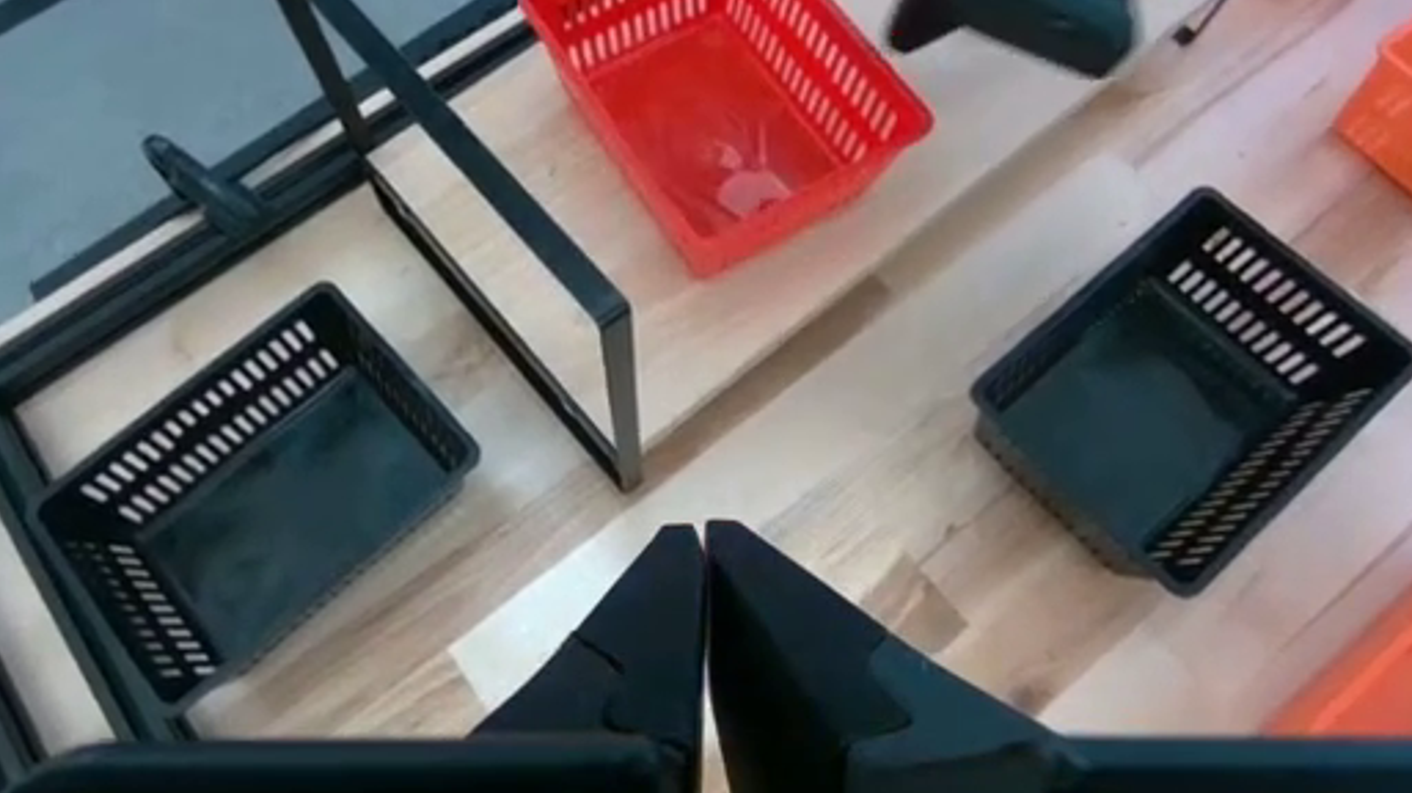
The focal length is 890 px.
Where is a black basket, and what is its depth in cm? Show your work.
Location: (1176, 400)
Edges: (1060, 513), (1309, 264)
Span in pixels = √((1309 − 1060)² + (513 − 264)²) = 352 px
Physical span ≈ 15.8 cm
Depth = focal length × physical span ÷ span in pixels = 890 × 15.8 ÷ 352 = 39.9 cm
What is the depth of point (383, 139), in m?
0.46
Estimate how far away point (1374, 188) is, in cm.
45.4
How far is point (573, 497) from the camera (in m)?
0.41
